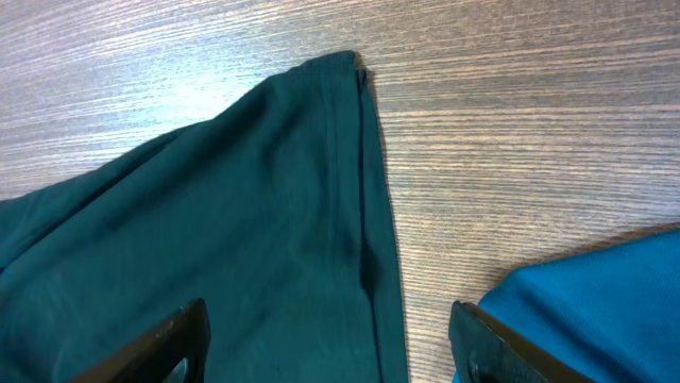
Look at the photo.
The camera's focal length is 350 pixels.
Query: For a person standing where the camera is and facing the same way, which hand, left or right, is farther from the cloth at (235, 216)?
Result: right
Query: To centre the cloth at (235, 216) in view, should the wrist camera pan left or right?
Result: left
